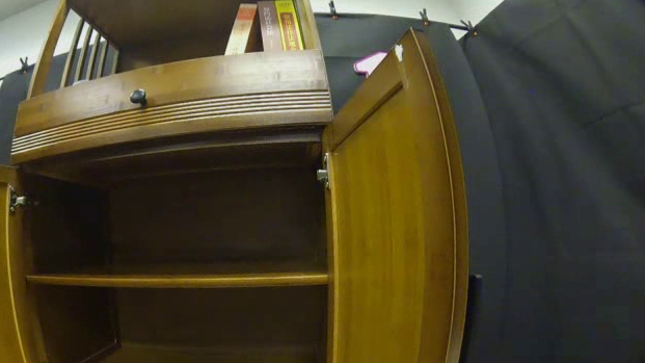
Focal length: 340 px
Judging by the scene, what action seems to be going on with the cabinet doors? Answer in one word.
Opening
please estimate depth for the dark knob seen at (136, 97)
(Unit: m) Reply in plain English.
Roughly 0.434 m from the viewpoint.
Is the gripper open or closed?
Can't tell, no gripper is visible
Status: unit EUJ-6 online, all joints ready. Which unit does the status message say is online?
The status message says unit EUJ-6 is online.
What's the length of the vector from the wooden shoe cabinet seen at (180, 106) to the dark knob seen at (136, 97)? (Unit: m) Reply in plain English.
It comes to 0.071 m.
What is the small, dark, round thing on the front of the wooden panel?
A knob
